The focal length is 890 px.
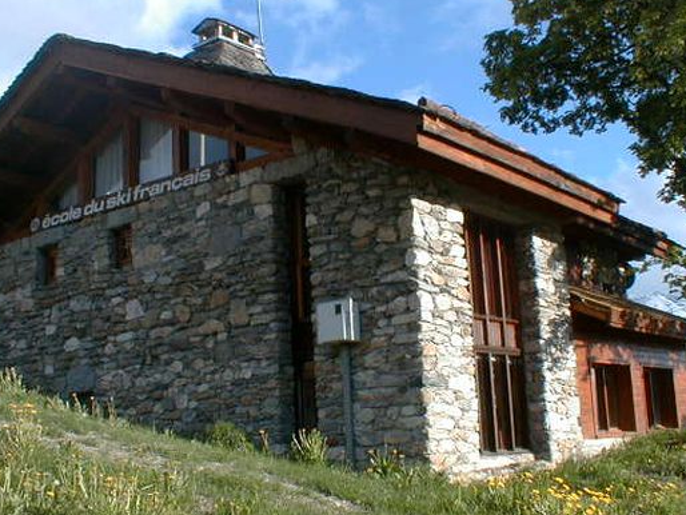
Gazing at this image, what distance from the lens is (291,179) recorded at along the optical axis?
11266 mm

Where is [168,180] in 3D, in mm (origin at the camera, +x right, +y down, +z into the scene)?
(-2501, -1103, 12744)

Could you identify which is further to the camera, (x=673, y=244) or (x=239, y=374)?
(x=673, y=244)

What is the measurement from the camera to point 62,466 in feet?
20.5

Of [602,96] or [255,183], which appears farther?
[602,96]

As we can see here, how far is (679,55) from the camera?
486 inches

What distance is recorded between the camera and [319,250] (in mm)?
10745

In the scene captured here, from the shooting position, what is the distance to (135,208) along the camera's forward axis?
13.1m

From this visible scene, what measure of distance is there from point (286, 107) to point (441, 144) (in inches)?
78.5

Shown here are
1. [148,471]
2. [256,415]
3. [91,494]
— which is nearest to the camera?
[91,494]

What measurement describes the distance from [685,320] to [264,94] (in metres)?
8.60

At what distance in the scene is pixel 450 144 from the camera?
9640 mm

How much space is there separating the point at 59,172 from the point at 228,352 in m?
5.50

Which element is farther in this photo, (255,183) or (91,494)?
(255,183)

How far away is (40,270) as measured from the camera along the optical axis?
14.7 metres

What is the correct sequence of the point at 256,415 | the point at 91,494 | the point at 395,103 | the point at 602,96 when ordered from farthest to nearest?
the point at 602,96 → the point at 256,415 → the point at 395,103 → the point at 91,494

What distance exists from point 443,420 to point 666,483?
2506 millimetres

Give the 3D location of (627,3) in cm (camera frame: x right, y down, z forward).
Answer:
(412, -367, 1272)

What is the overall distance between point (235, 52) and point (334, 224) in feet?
25.1

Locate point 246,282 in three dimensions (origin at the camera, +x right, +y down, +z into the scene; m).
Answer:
(-1.24, 0.32, 11.42)

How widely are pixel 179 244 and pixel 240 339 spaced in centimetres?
183

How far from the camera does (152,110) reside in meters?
13.3

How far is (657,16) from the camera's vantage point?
11842mm
